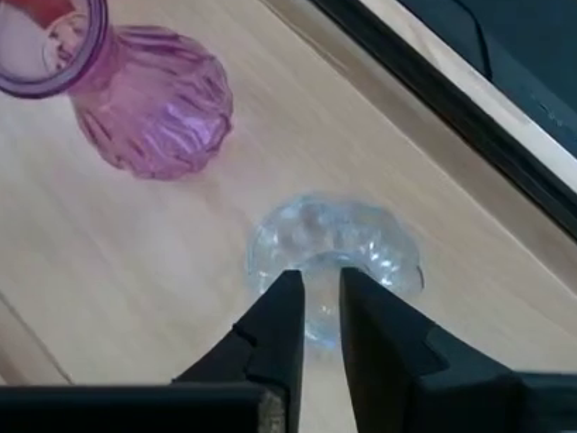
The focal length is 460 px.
Q: Range to the point at (64, 265) (centimeters)?
A: 22.6 cm from the camera.
Q: Range to the point at (141, 151) (centimeters)?
A: 16.6 cm from the camera.
Q: Range to the point at (268, 47) (centimeters)?
A: 21.7 cm from the camera.
Q: Range to the point at (533, 237) (centimeters)?
A: 33.9 cm from the camera.
Q: Range to the point at (501, 212) (centimeters)?
A: 34.3 cm from the camera.
Q: Range to the point at (95, 375) (centimeters)?
A: 22.2 cm from the camera.
Q: Give me the range from the camera to the point at (519, 137). Give it in centimeters.
A: Estimated at 33.3 cm.
